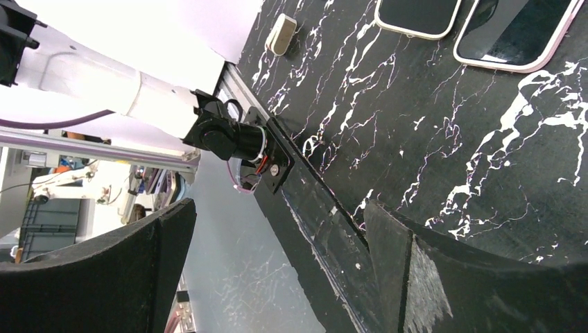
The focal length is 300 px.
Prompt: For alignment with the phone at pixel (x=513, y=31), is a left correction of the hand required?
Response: No

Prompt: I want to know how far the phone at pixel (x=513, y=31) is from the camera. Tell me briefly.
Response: 23.8 centimeters or so.

